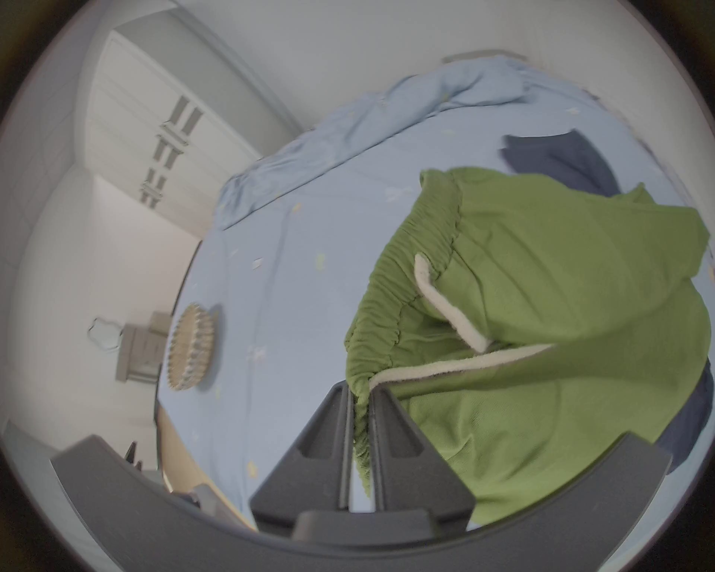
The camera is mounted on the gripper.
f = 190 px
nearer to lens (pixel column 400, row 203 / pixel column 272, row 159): pixel column 400, row 203
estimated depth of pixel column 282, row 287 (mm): 394
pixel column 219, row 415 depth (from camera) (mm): 355
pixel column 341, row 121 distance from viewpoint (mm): 507
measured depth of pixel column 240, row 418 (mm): 318
